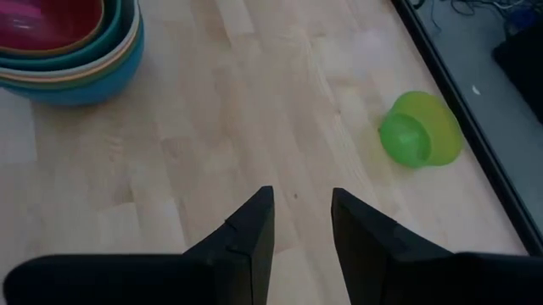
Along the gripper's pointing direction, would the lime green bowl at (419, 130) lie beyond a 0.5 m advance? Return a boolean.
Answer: False
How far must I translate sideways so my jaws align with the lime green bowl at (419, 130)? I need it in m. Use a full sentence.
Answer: The lateral offset of the lime green bowl at (419, 130) from the gripper fingertips is 0.227 m right.
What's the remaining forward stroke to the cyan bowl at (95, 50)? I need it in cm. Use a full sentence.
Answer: For the fingertips to be even with the cyan bowl at (95, 50), the arm must advance 18.6 cm.
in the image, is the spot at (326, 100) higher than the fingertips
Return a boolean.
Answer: True.
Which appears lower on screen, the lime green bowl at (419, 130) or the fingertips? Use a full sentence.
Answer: The fingertips are lower in the camera image.
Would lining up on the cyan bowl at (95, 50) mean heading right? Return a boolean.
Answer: False
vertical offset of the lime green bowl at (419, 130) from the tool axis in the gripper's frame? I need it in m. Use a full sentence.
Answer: The gripper's vertical error to the lime green bowl at (419, 130), expressed in its own frame, is 0.066 m down.
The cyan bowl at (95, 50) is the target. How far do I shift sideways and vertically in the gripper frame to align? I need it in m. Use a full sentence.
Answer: To center the cyan bowl at (95, 50) on the tool axis, the gripper moves 0.183 m left and 0.057 m up.
